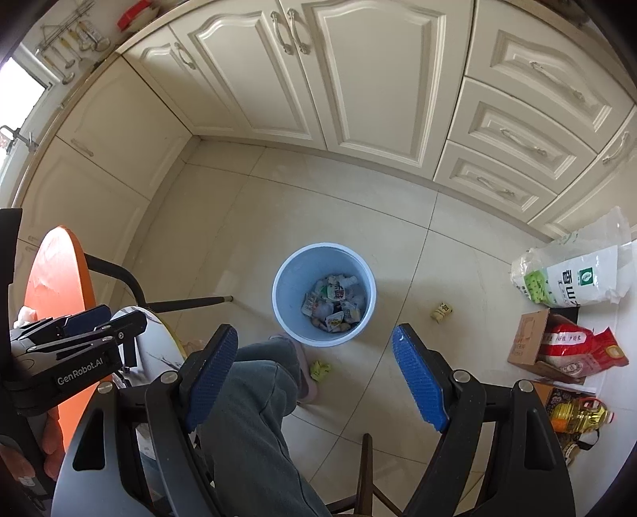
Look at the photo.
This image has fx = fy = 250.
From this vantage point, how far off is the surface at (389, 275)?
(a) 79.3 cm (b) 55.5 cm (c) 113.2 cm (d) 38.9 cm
a
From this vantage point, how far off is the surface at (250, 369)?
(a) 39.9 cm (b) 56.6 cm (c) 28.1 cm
a
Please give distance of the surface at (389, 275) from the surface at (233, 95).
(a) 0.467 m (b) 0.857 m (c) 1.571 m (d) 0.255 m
b
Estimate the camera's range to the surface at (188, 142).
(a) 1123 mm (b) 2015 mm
a
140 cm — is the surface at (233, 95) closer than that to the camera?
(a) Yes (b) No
a
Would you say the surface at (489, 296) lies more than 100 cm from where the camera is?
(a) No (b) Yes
a
